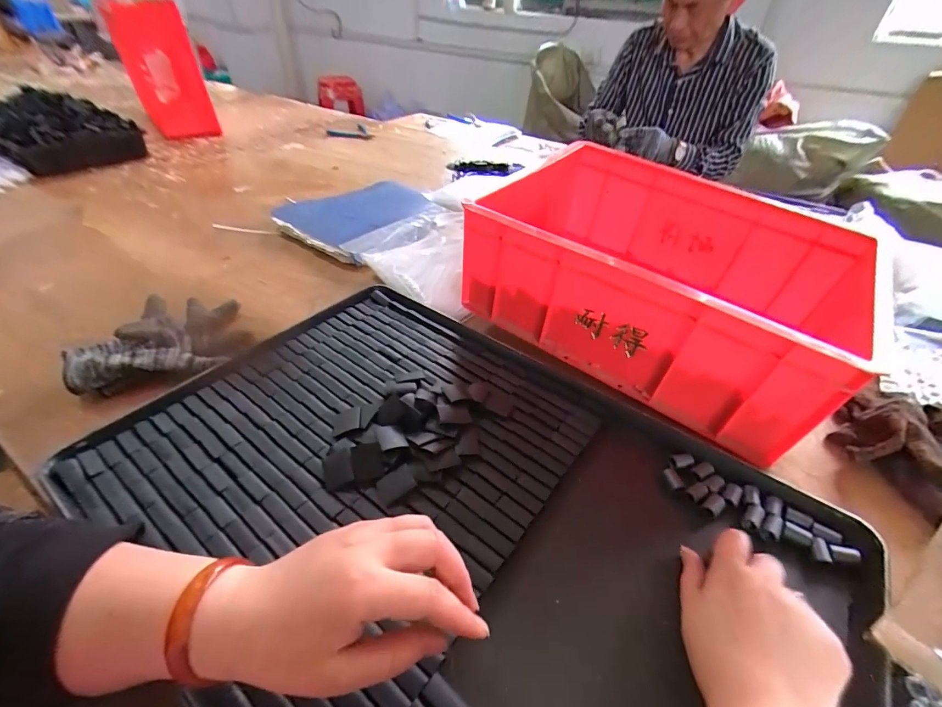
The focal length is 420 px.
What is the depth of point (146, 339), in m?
0.466
